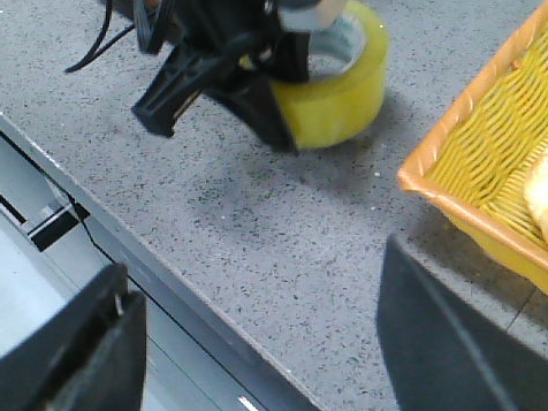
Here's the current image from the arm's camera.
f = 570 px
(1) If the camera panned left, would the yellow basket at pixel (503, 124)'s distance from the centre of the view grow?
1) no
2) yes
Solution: 2)
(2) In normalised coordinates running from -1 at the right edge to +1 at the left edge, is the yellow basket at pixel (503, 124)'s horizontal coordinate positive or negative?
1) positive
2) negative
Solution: 2)
